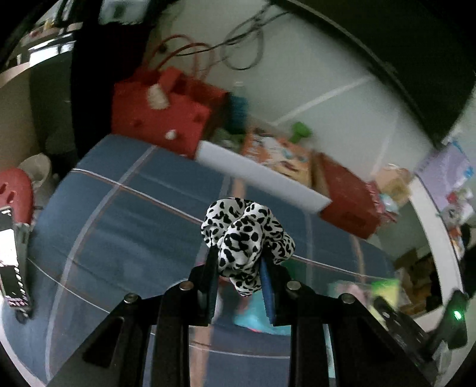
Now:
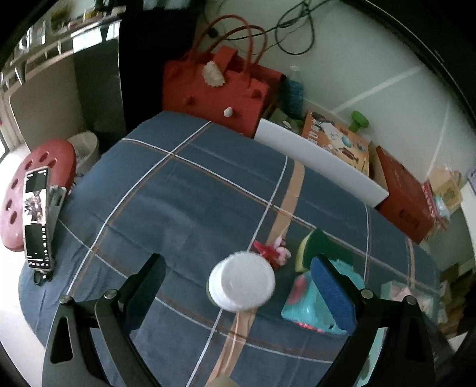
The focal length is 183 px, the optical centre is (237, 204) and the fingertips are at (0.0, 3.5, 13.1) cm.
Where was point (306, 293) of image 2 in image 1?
[252, 303]
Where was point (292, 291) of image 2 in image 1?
[240, 302]
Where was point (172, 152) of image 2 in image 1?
[121, 183]
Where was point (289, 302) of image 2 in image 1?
[240, 312]
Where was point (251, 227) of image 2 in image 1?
[199, 251]
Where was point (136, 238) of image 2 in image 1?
[101, 272]
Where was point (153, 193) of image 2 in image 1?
[108, 227]
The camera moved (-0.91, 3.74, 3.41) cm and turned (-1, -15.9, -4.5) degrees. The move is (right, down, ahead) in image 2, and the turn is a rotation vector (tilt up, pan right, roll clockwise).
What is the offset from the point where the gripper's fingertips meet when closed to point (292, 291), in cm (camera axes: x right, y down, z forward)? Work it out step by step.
Same point in image 1: (240, 302)
Lens distortion: too large to triangulate
Depth ≈ 23.4 cm
Right of the camera ≈ 8.0 cm
Down from the camera ≈ 12.4 cm
Offset = (right, down, depth) − fingertips = (8.0, 12.4, 23.4) − (0.0, 3.5, 13.1) = (8.0, 8.9, 10.3) cm
Between the fingers? no
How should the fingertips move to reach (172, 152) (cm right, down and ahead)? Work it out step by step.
Same point in image 1: (121, 183)
Lens distortion: noticeable, but triangulation still works here
Corrected for the turn = (121, 183) rotated by (1, 15.9, 4.5) degrees = (184, 176)
Shift in y = 176 − 152 = 24 px
Pixels from centre = 176 − 204 = -28 px
Depth = (focal length × move down − pixels from centre × move ahead) ÷ shift = (183 × 3.74 − (-28) × 3.41) ÷ 24 = (684.42 − (-95.48)) ÷ 24 = 779.9 ÷ 24 = 32.5 cm
Right of the camera ≈ -12.3 cm
Down from the camera ≈ -10.0 cm
Offset = (right, down, depth) − fingertips = (-12.3, -10.0, 32.5) − (0.0, 3.5, 13.1) = (-12.3, -13.5, 19.4) cm
Between the fingers? no
